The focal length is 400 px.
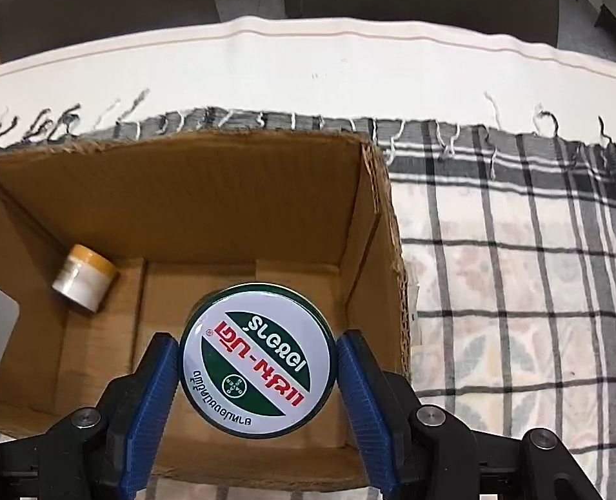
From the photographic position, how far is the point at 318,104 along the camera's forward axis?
0.387 metres

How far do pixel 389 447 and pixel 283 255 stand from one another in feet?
0.723

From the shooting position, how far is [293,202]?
223mm

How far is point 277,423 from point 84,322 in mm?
235

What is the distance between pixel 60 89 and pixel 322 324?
490 mm

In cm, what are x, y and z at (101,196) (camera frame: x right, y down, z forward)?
(-12.1, -3.1, 21.1)

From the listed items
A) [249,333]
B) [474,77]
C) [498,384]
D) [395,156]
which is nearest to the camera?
[249,333]

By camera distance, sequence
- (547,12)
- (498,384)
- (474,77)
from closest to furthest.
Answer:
(498,384)
(474,77)
(547,12)

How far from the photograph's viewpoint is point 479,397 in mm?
271

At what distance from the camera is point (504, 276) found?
311mm

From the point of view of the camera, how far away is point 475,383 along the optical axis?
0.276 metres

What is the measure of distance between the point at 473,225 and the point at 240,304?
27.4cm

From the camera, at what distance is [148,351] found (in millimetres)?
102

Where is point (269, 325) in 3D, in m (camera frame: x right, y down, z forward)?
(-0.011, 0.022, 0.116)

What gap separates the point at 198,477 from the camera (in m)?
0.121

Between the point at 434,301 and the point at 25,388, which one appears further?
the point at 434,301

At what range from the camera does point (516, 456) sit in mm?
71

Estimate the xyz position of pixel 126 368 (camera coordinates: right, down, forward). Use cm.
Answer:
(-13.2, 8.9, 26.3)

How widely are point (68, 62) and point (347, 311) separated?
494mm

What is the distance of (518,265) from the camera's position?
31.5 cm

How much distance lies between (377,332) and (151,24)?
504 millimetres

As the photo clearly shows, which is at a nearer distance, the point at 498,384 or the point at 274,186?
the point at 274,186
